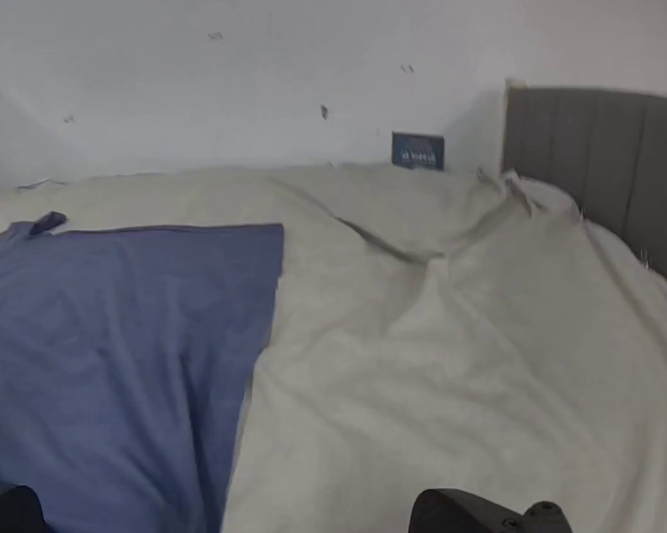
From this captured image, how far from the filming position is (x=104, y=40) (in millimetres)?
987

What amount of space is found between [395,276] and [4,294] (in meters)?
0.49

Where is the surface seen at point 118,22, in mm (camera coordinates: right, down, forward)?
(-677, -919, 966)

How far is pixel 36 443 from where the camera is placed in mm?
164

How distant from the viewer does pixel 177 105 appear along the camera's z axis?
1.11 m

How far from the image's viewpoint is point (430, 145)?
1179 millimetres

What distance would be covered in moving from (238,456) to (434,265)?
0.955 ft

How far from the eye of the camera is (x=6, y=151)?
111.9cm

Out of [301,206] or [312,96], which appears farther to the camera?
[312,96]

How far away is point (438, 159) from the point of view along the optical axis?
1196 mm

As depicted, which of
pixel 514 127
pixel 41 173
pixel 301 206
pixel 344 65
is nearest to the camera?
pixel 301 206

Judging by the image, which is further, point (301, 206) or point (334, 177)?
point (334, 177)

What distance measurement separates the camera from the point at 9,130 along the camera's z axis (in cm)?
108.1

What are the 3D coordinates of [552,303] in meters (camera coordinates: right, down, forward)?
(0.246, 0.031, 0.365)

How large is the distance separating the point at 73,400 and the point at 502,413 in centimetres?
32.0

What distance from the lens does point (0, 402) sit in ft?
0.61

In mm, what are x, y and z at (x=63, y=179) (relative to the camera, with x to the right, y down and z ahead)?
(-1081, -410, 1192)

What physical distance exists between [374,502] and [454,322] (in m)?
0.19

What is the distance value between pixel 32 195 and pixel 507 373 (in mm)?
1315

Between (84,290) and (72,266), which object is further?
(72,266)

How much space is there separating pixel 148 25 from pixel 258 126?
21.50 inches

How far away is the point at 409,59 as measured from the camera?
1071mm

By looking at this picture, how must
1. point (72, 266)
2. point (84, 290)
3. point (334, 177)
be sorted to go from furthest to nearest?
point (334, 177)
point (72, 266)
point (84, 290)
